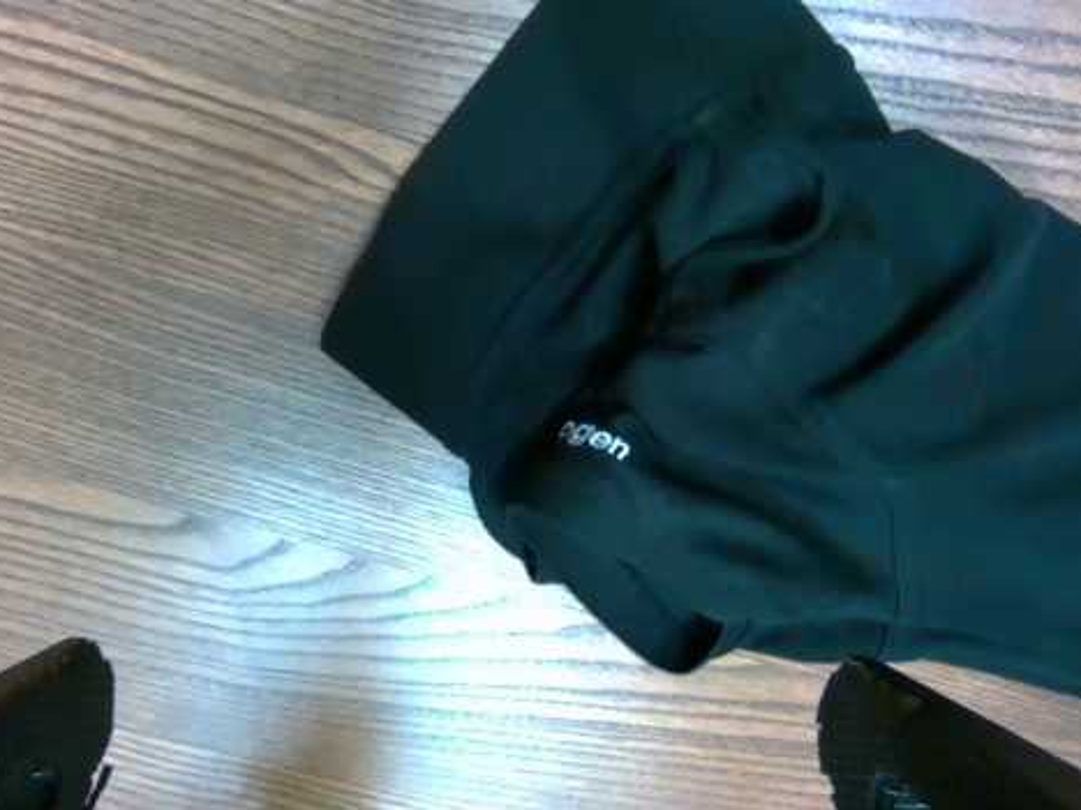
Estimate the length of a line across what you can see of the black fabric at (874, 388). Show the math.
True size ≈ 21.2 cm
Opposite edges: (674, 670), (1015, 190)
Size in the image = √((1015 - 674)² + (670 - 190)²) = 589 px
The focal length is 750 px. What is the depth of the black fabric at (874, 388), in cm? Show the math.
Distance = focal length × true size / size in the image = 750 × 21.2 / 589 = 27.0 cm
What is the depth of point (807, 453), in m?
0.27
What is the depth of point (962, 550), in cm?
28.5
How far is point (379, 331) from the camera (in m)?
0.27
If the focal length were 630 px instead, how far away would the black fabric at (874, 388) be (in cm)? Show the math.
Distance = focal length × true size / size in the image = 630 × 21.2 / 589 = 22.7 cm
